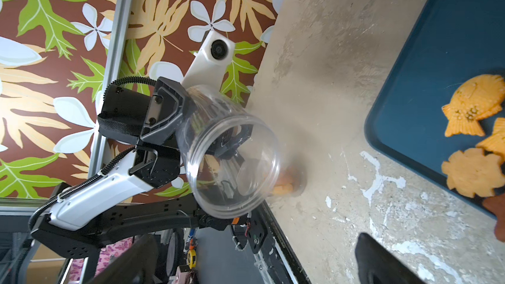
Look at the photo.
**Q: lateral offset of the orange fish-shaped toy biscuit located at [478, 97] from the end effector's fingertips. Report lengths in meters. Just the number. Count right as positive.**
0.220

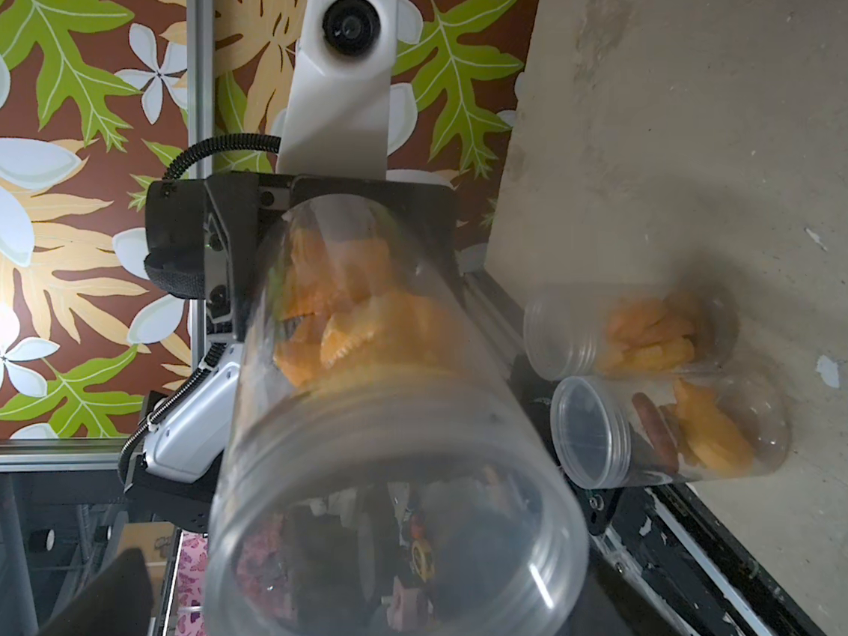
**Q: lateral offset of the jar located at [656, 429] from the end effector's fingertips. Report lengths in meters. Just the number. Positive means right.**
0.188

